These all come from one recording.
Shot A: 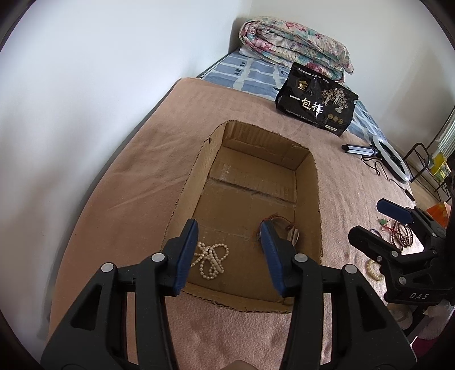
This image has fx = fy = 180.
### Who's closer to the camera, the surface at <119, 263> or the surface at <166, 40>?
surface at <119, 263>

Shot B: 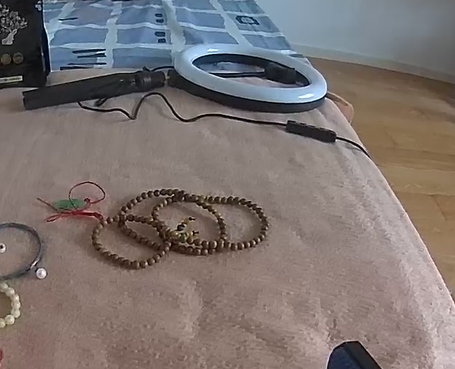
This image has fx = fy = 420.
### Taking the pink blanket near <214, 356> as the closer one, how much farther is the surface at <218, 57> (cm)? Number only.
46.7

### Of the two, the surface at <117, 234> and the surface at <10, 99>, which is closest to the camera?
surface at <117, 234>

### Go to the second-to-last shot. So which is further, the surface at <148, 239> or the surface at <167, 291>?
surface at <148, 239>

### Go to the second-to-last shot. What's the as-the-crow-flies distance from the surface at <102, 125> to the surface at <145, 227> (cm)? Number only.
18.9

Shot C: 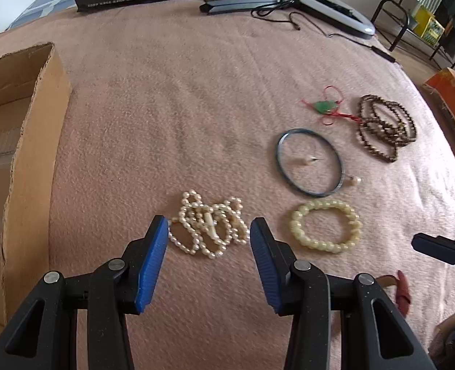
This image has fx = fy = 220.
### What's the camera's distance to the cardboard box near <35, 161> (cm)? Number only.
11.1

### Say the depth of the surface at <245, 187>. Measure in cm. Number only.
17.3

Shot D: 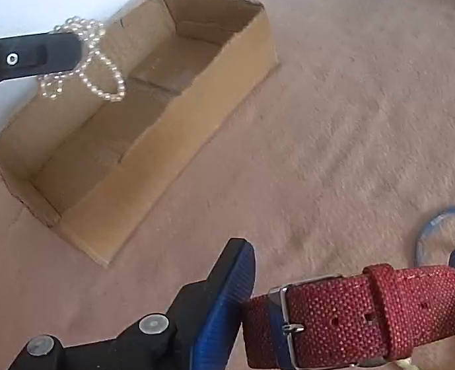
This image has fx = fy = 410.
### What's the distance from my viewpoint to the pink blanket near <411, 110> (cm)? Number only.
29.1

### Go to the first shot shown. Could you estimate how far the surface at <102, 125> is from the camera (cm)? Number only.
23.6

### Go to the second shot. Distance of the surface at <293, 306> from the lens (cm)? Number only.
33.4

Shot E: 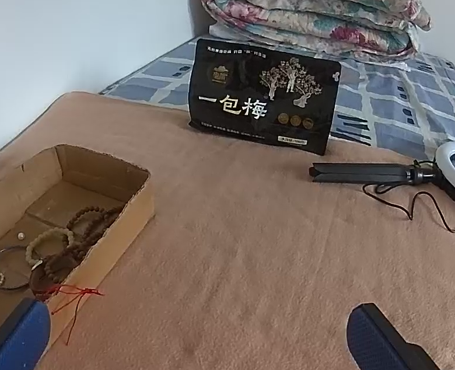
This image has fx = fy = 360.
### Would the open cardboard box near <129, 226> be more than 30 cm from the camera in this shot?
yes

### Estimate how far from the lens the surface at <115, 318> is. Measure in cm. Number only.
32.0

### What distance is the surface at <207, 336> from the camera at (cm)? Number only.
31.4

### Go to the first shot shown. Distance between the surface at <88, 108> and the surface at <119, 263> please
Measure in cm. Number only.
23.1

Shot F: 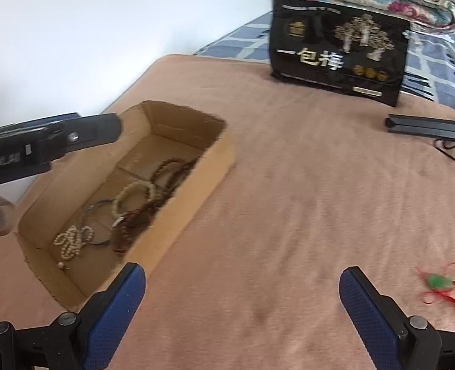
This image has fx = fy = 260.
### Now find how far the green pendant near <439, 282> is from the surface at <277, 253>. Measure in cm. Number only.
17.5

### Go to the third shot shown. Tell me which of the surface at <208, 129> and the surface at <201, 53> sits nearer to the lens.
surface at <208, 129>

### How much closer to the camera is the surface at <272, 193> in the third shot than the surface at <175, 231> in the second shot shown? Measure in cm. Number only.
18.9

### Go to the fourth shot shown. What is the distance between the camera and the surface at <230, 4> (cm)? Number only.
36.9

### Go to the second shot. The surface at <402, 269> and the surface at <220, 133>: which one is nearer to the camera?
surface at <402, 269>

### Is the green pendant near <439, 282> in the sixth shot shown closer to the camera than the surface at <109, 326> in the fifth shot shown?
yes

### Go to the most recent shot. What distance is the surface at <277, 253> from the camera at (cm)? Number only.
24.6

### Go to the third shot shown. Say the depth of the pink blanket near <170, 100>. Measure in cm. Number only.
19.4

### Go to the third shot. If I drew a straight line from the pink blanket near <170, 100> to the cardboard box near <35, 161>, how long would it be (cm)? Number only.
13.2

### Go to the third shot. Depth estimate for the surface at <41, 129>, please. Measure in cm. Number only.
11.8

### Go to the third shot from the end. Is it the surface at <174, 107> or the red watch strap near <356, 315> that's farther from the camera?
surface at <174, 107>

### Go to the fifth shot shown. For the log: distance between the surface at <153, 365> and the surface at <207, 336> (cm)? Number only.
5.7

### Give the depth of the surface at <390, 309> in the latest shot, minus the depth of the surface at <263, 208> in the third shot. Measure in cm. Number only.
-10.0

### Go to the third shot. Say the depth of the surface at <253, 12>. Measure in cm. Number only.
30.3

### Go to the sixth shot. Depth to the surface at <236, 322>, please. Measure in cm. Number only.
21.0

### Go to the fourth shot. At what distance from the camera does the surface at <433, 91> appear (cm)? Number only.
29.4

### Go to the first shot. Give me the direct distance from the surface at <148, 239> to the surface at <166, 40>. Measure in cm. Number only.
42.1

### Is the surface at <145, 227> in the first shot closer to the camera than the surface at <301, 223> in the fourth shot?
yes

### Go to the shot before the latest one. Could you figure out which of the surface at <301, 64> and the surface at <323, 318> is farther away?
surface at <301, 64>

